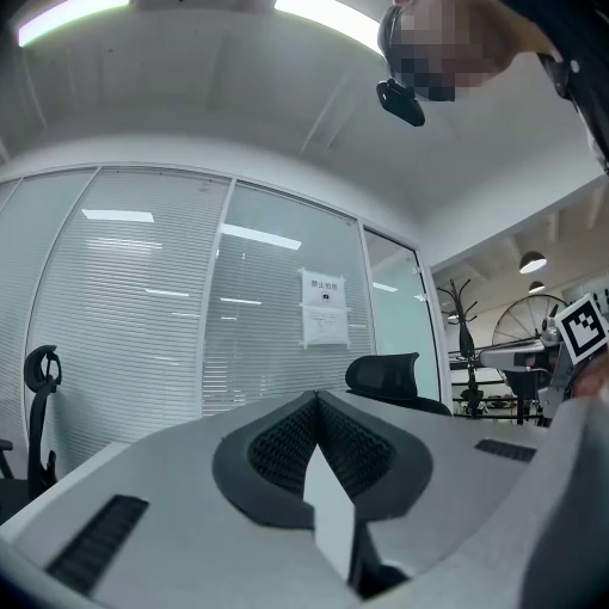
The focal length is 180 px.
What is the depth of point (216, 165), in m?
1.039
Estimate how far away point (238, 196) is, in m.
1.061
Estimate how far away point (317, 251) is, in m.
1.217
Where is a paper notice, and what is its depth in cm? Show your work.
Position in the image: (324, 311)
Endpoints: (322, 275), (326, 344)
Apparent size = sqrt((326 - 322)**2 + (344 - 275)**2) = 69 px
Actual size ~ 44.0 cm
Distance from the camera = focal length * actual size / apparent size = 180 * 44.0 / 69 = 114.8 cm
